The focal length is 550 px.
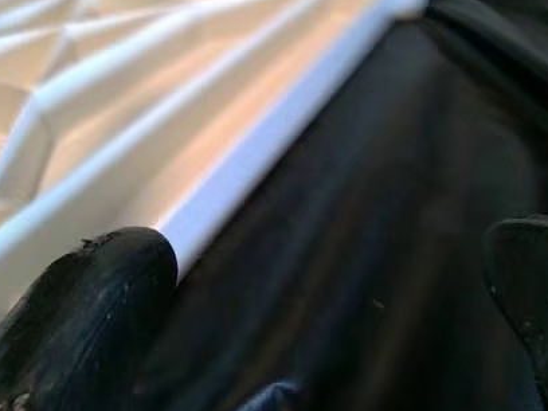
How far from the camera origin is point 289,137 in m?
0.279

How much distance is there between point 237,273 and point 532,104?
0.754 feet

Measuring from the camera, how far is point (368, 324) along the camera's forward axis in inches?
7.49

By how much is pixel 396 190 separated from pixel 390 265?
5.2 centimetres

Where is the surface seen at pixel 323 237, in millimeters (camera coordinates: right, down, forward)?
(20, 13, 225)

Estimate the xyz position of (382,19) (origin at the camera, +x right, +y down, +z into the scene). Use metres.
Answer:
(0.082, -0.142, 0.406)

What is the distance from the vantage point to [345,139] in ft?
0.963

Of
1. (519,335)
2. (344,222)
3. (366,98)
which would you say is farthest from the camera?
(366,98)

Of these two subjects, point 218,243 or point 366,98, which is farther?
point 366,98

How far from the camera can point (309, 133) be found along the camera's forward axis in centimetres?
29.7

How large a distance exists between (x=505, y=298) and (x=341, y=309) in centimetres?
10.5

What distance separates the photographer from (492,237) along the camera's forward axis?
9.7 centimetres

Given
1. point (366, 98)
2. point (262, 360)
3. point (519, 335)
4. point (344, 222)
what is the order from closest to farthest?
1. point (519, 335)
2. point (262, 360)
3. point (344, 222)
4. point (366, 98)

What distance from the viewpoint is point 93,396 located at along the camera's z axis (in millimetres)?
67

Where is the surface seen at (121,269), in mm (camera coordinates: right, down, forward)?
(-21, 9, 77)

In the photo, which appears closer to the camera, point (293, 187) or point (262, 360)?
point (262, 360)

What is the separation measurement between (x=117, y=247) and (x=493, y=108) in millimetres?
297

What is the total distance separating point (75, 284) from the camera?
7.3 cm

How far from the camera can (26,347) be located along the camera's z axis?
0.211ft

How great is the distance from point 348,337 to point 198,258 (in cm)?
6.5

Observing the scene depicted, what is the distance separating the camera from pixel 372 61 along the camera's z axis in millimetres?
384

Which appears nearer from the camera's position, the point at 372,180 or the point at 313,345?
the point at 313,345

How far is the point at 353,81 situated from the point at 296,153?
10.2 cm
